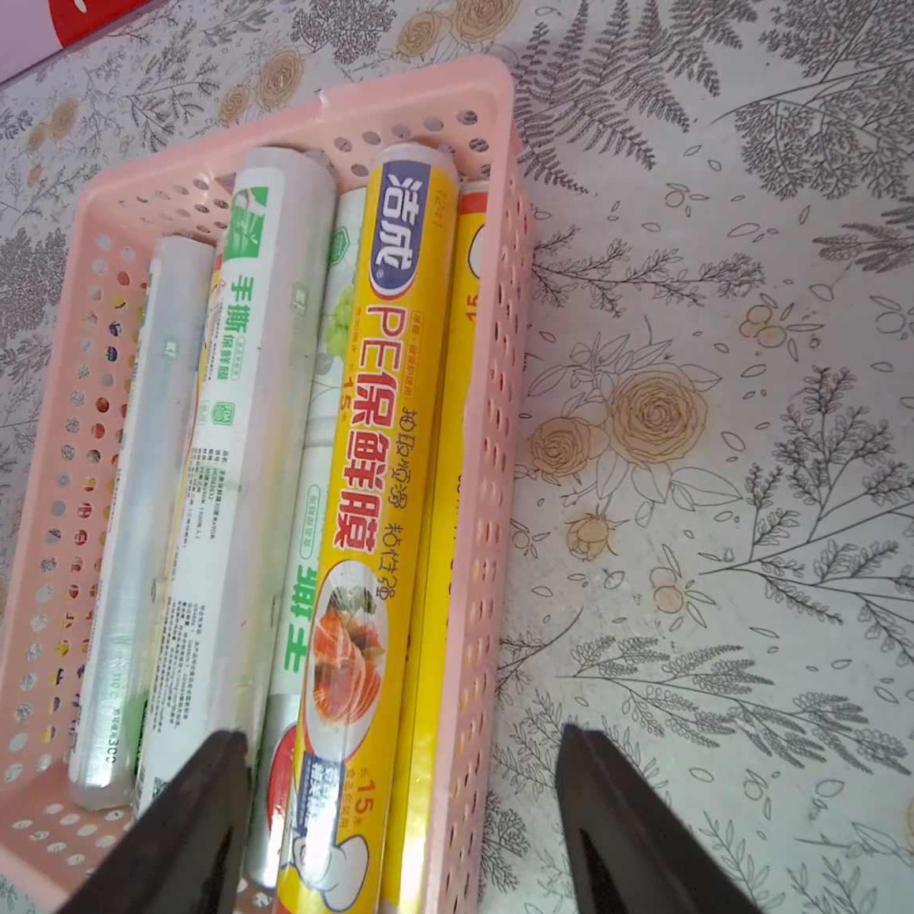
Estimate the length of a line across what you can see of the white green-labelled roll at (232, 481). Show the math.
Real size: about 5.2 cm
Edge pixels: (183, 474), (295, 491)
Size in the image = sqrt((295 - 183)^2 + (491 - 474)^2) = 113 px
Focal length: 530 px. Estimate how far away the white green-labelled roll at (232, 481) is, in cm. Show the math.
Depth = focal length * real size / size in the image = 530 * 5.2 / 113 = 24.4 cm
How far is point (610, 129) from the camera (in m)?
0.259
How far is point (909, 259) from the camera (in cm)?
20.0
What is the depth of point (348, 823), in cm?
20.0
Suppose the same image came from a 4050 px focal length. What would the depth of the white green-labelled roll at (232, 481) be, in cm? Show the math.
Depth = focal length * real size / size in the image = 4050 * 5.2 / 113 = 186.4 cm
